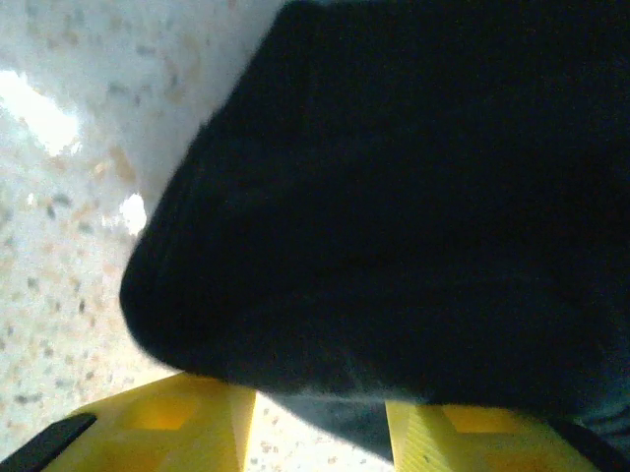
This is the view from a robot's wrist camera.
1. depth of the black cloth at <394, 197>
7.5 cm
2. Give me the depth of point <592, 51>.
6.9 cm
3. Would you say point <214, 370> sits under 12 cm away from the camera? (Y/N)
Y
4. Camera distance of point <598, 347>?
7.4 cm
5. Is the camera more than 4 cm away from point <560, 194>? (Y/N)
Y
